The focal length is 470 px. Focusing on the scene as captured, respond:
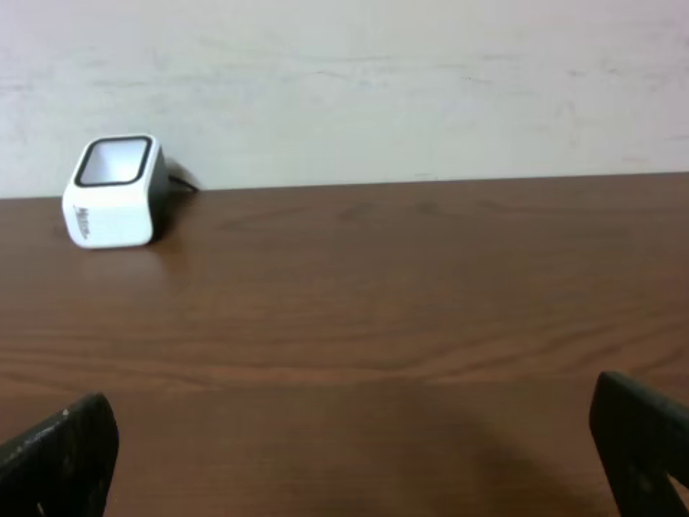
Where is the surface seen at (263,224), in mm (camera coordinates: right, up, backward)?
(-91, 38, -526)

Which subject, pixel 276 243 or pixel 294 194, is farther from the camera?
pixel 294 194

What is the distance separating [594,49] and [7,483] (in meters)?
0.637

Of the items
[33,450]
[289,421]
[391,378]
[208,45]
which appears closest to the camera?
[33,450]

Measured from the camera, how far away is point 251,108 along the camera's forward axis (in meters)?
0.565

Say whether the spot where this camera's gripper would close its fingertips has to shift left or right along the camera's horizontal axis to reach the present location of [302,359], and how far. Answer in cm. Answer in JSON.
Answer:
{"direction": "left", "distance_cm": 3.0}

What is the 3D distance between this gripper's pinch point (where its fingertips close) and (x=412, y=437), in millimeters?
204

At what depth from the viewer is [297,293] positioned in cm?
41.1

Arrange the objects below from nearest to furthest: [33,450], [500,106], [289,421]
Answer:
[33,450]
[289,421]
[500,106]

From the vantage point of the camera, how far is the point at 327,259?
1.508ft

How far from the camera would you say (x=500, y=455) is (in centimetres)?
26.8

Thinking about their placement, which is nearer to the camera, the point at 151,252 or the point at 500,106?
the point at 151,252

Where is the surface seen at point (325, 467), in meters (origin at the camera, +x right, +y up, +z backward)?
(-0.011, -0.119, -0.266)

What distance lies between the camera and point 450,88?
0.553m

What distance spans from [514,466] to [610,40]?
0.498 m

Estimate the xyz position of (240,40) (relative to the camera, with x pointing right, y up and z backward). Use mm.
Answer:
(-118, 248, -527)

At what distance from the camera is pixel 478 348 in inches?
13.54

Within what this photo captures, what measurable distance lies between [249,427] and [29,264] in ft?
1.094

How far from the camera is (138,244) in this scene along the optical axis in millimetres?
497

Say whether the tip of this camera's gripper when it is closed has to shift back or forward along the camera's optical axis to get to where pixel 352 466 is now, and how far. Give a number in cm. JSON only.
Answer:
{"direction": "forward", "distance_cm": 17.1}

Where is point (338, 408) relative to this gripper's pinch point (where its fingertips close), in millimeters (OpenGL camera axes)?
(-3, -62, -206)

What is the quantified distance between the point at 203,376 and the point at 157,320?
0.282 feet

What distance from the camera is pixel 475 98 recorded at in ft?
1.835

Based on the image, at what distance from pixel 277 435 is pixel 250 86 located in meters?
0.418

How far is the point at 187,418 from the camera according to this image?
0.299m

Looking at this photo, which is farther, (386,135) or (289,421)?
(386,135)
